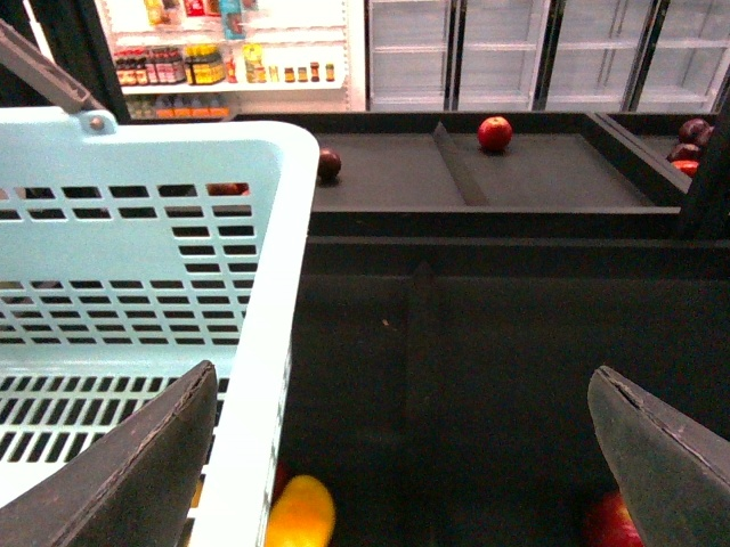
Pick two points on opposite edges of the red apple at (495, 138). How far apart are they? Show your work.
Real span ≈ 10.2 cm
Endpoints: (495, 116), (495, 153)
Apparent span = 153 - 116 = 37 px
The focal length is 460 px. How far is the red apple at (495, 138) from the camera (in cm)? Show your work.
Depth = focal length · real span / apparent span = 460 · 10.2 / 37 = 126.8 cm
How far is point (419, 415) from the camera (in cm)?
58.4
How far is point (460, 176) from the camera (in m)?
1.12
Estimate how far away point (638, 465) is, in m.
0.09
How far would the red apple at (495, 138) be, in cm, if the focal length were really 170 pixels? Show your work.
Depth = focal length · real span / apparent span = 170 · 10.2 / 37 = 46.9 cm
